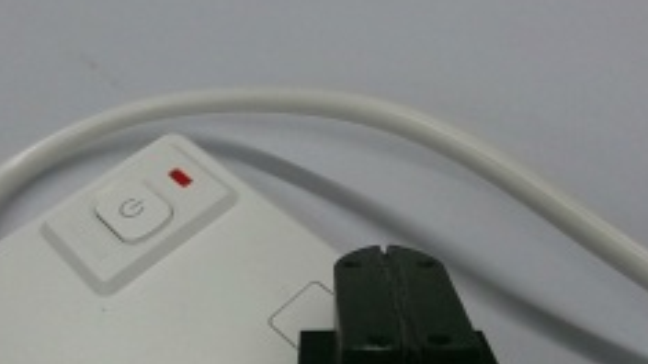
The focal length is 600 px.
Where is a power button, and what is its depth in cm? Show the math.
Pixel: (133, 210)
Endpoints: (111, 230), (150, 191)
Size in the image = √((150 − 111)² + (230 − 191)²) = 55 px
True size ≈ 1.3 cm
Distance = focal length × true size ÷ size in the image = 600 × 1.3 ÷ 55 = 14.2 cm
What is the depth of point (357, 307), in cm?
8.7
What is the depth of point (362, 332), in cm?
8.1
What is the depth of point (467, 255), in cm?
15.8
